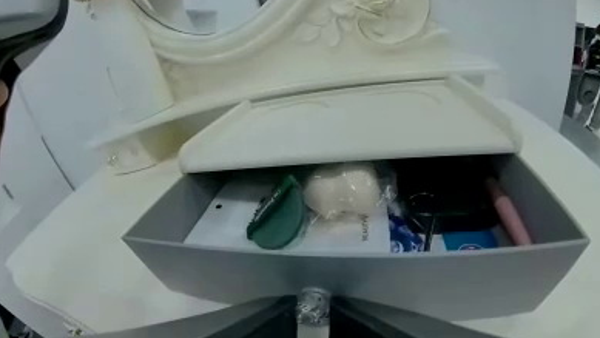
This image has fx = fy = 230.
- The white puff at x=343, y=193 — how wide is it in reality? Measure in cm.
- 3 centimeters
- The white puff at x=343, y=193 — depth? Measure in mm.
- 144 millimeters
